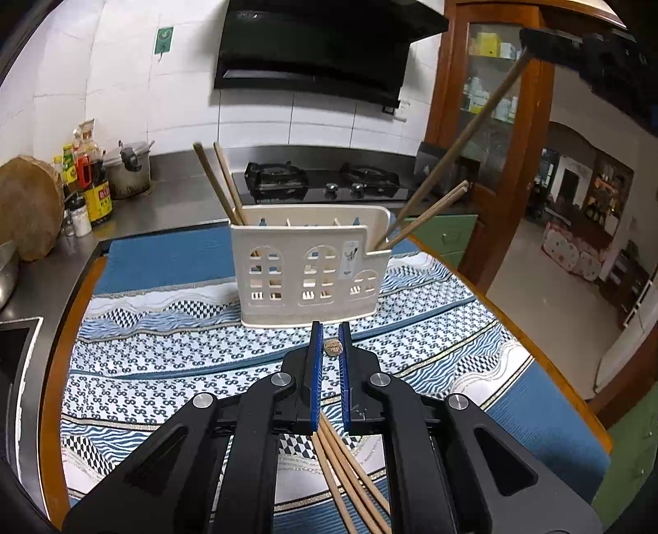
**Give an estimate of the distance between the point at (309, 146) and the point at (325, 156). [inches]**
~4.0 in

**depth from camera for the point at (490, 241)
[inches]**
~45.3 in

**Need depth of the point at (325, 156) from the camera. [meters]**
~1.165 m

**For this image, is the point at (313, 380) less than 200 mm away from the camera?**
Yep

